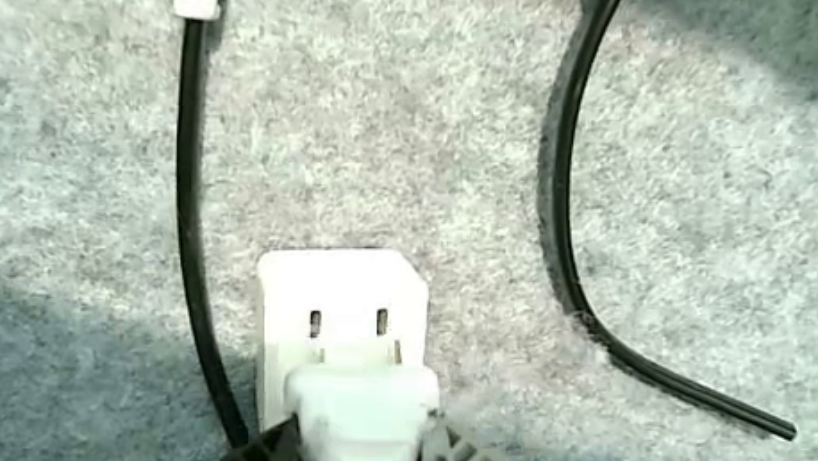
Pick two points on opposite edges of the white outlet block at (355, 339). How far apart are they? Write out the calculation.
True size ≈ 3.1 cm
Opposite edges: (259, 339), (424, 339)
Size in the image = 424 - 259 = 165 px
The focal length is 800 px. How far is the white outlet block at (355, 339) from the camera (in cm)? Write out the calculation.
Distance from the camera = focal length × true size / size in the image = 800 × 3.1 / 165 = 15.0 cm
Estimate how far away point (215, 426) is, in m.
0.17
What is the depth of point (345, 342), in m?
0.15
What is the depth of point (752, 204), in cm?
17.0
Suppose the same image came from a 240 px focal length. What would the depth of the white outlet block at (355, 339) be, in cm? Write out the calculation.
Distance from the camera = focal length × true size / size in the image = 240 × 3.1 / 165 = 4.5 cm
